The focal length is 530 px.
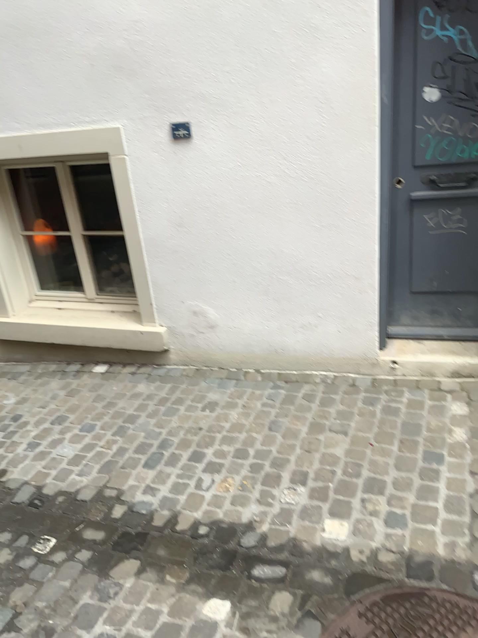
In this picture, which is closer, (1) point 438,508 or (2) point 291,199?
(1) point 438,508

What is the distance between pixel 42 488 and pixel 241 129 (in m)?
1.97

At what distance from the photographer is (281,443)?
2561 mm

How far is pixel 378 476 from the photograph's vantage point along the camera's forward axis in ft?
7.46

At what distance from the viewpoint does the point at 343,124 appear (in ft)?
7.96

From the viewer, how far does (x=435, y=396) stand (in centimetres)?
271

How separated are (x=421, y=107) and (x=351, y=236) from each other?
672 mm

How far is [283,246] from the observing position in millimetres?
2770

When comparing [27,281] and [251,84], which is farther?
[27,281]

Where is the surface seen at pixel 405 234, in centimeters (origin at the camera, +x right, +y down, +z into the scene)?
(87, -40, 276)

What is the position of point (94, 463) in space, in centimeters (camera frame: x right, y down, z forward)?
(-71, 75, 263)

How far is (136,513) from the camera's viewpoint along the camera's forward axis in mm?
2291

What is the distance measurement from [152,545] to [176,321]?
140cm

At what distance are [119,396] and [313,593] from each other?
1.73 metres

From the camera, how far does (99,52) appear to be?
2676mm

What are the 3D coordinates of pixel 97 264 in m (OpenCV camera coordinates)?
(-1.03, -0.35, 3.88)

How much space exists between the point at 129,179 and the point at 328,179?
110 centimetres

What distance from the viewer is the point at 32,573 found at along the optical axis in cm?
205

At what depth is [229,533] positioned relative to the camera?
212 cm

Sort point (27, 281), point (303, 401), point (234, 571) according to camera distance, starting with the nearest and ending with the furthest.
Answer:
point (234, 571) < point (303, 401) < point (27, 281)

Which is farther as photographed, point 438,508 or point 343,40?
point 343,40

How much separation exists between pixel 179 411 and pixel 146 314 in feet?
2.25

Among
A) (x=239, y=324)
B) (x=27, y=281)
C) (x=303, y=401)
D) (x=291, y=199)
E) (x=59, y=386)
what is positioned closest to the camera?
(x=291, y=199)
